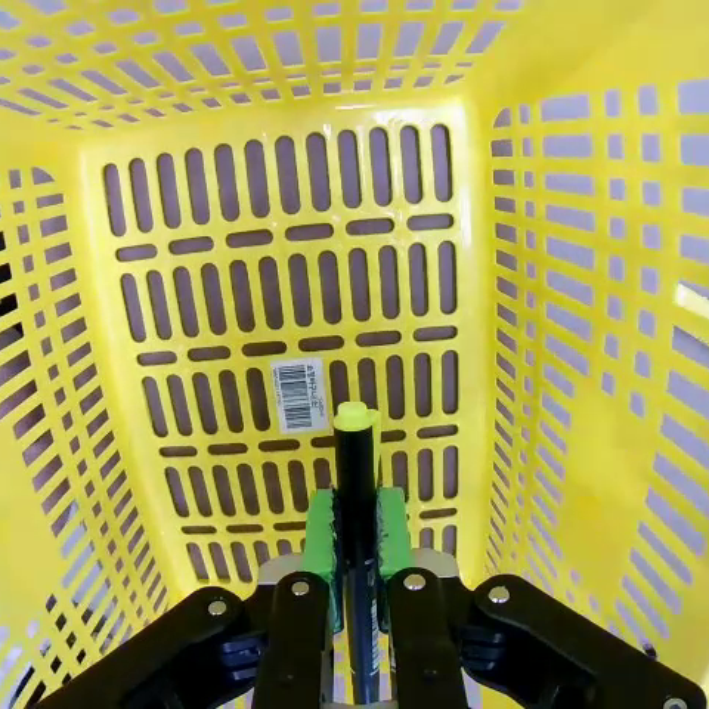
<question>gripper aperture needed for the barcode label? I need it in inches. Tell me briefly.</question>
<answer>Maybe 0.9 inches.</answer>
<question>Work out how far the pen located at (355,460) is from the basket located at (607,296). I need it in inches. Tell me briefly.</question>
<answer>Looks like 3.5 inches.</answer>
<question>Of the barcode label and the basket, which has the smaller depth? Answer in a sentence.</question>
<answer>The basket is the nearer one.</answer>
